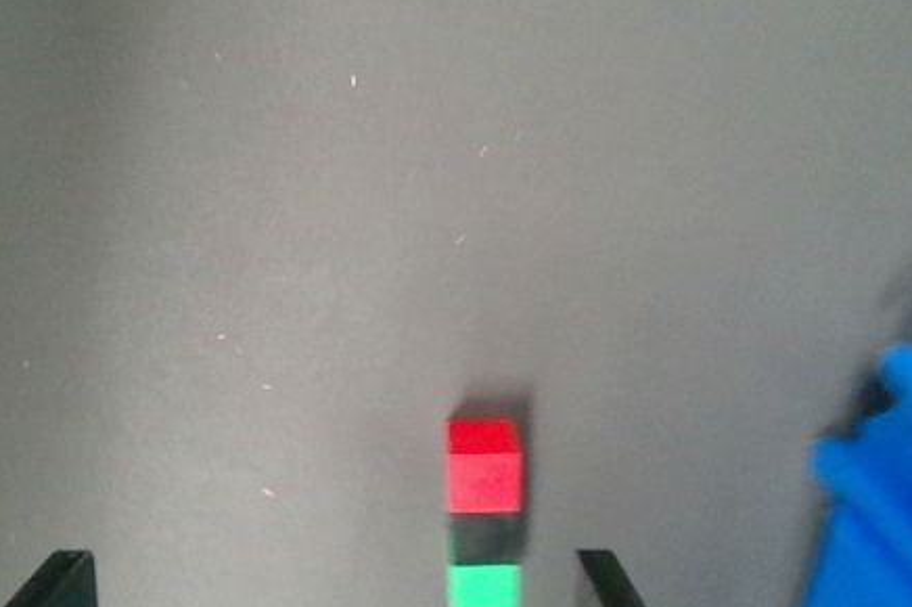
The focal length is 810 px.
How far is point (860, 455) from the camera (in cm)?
40.2
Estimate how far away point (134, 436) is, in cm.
44.3
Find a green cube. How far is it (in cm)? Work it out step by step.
Position in the image: (484, 589)
Edges: (448, 592), (519, 592)
Apparent size = 519 - 448 = 71 px
Real size: about 3.7 cm
Depth = focal length * real size / apparent size = 810 * 3.7 / 71 = 42.2 cm
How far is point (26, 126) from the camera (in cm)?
38.9
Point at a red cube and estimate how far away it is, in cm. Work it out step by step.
Position in the image: (484, 467)
Edges: (482, 422), (486, 512)
Apparent size = sqrt((486 - 482)^2 + (512 - 422)^2) = 90 px
Real size: about 4.6 cm
Depth = focal length * real size / apparent size = 810 * 4.6 / 90 = 41.4 cm
